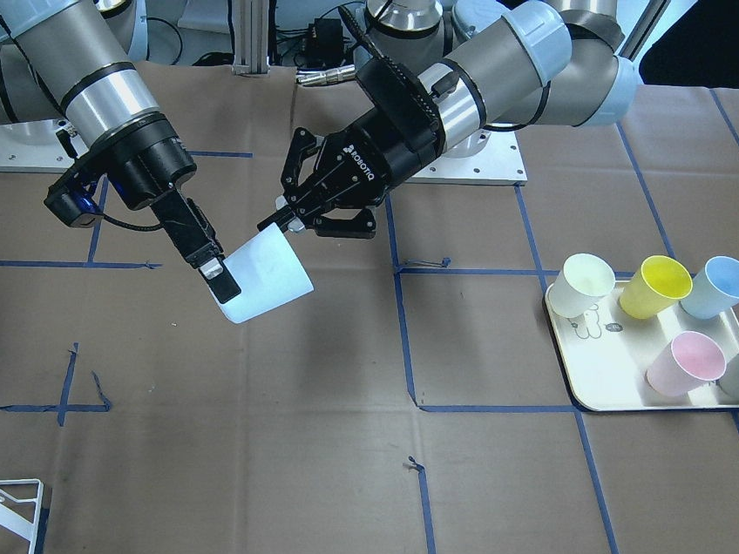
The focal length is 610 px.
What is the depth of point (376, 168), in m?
0.573
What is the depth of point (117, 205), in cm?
102.7
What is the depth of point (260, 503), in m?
0.791
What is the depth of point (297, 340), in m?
0.911
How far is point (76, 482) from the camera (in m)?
0.794
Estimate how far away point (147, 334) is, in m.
0.905
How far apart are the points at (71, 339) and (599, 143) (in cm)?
101.2
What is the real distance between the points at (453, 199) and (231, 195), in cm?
38.9
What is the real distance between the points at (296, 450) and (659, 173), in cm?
85.6
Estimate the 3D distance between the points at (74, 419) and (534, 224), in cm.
80.3
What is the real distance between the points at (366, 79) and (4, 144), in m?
0.792
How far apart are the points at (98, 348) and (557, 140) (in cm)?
91.6
